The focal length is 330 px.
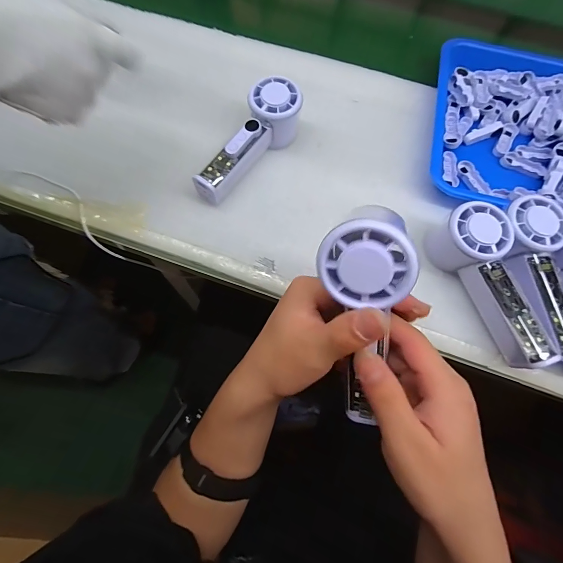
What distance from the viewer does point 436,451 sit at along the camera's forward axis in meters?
0.214

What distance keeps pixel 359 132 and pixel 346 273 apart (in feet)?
0.884

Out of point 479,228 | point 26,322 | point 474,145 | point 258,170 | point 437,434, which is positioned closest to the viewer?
point 437,434

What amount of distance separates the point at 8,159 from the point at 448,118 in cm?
49.8

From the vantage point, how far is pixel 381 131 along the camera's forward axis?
0.394m

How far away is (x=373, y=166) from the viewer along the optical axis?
378 millimetres

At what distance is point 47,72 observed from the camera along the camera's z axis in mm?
199

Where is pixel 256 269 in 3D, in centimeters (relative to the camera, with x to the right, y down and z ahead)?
(-2.6, -1.4, 33.7)

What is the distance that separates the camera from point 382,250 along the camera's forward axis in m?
0.192

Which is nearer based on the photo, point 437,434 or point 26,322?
point 437,434

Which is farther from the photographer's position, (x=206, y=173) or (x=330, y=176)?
(x=330, y=176)

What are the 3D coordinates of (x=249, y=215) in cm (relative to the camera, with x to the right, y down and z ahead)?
(-3.5, -7.5, 35.4)

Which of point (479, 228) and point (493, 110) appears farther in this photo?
point (493, 110)

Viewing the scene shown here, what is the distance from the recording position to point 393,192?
36.6cm

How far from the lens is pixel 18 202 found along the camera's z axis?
1.179 feet

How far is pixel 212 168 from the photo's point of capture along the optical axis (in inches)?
12.89

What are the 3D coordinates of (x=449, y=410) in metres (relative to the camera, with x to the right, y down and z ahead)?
(0.105, 0.078, 0.220)

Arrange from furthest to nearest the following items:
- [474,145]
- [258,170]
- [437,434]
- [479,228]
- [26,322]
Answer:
[26,322] → [474,145] → [258,170] → [479,228] → [437,434]

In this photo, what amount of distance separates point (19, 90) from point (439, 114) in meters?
0.422

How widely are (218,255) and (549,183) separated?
0.382 m

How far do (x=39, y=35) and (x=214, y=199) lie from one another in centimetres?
18.3

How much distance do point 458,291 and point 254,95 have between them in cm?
29.5

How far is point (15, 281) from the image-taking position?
404 mm
